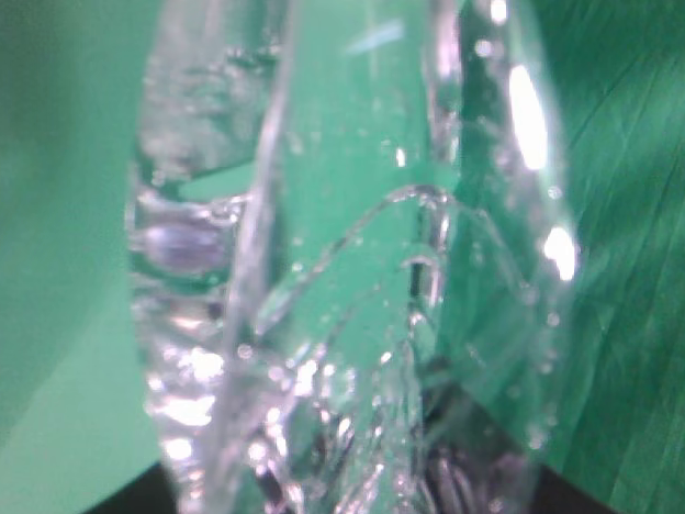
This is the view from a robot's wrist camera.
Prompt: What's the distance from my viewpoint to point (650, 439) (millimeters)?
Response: approximately 340 millimeters

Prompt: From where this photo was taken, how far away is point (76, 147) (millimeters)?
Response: approximately 178 millimeters

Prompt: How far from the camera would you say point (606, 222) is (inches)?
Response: approximately 14.4 inches

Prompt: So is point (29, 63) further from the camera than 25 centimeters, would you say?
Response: nope

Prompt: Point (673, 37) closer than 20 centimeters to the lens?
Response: nope

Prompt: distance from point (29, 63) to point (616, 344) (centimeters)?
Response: approximately 35.2 centimeters

